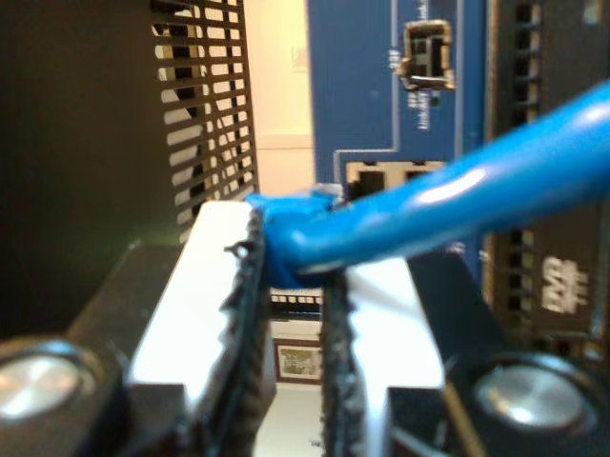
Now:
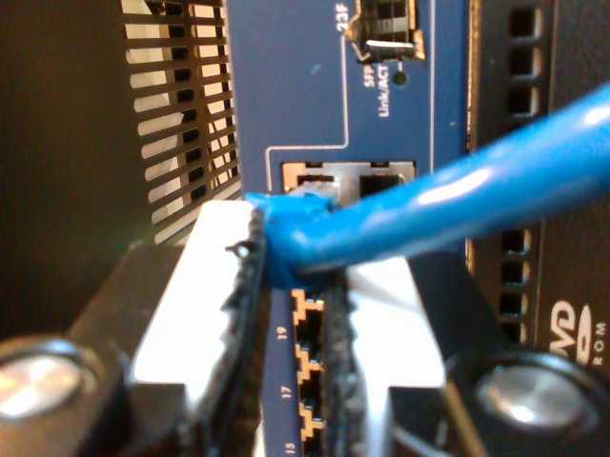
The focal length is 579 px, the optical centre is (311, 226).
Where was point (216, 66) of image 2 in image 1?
[226, 83]
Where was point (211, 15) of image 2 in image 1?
[221, 36]
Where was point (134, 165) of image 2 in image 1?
[162, 171]
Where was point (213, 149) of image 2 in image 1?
[226, 158]
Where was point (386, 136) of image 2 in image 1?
[424, 142]
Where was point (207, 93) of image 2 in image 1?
[219, 108]
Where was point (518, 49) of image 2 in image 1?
[518, 85]
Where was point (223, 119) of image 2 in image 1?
[232, 132]
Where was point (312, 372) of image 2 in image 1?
hidden
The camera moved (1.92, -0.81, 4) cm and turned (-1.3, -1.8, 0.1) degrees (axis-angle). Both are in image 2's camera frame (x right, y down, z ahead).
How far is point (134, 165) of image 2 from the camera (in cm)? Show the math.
Match in image 1: (162, 171)
Lens distortion: small
Corrected for the turn = (162, 171) rotated by (1.3, 1.8, -0.1) degrees = (181, 158)
Disparity in x = 181 - 134 = 47 px
Pixels from centre = 181 - 311 = -130 px
Depth = (focal length * move right - pixels from centre * move ahead) / disparity = (579 * 1.92 - (-130) * 4) / 47 = (1111.68 - (-520)) / 47 = 1631.68 / 47 = 34.7 cm
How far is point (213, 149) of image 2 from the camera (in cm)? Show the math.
Match in image 1: (226, 158)
Lens distortion: small
Corrected for the turn = (226, 158) rotated by (1.3, 1.8, -0.1) degrees = (244, 145)
Disparity in x = 244 - 213 = 31 px
Pixels from centre = 244 - 311 = -67 px
Depth = (focal length * move right - pixels from centre * move ahead) / disparity = (579 * 1.92 - (-67) * 4) / 31 = (1111.68 - (-268)) / 31 = 1379.68 / 31 = 44.5 cm
